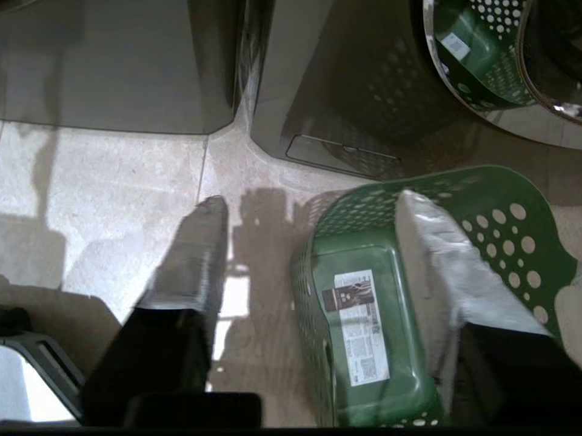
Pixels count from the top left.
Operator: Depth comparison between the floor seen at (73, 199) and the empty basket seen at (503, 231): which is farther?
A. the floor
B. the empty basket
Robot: A
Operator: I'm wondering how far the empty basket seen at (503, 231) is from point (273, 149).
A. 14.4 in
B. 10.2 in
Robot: A
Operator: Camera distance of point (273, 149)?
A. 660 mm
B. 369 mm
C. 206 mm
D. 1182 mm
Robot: A
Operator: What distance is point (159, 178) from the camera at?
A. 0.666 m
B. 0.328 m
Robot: A
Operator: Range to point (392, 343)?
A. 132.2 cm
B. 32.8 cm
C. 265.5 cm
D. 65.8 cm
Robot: D
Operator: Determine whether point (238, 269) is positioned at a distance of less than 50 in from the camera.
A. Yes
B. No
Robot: A
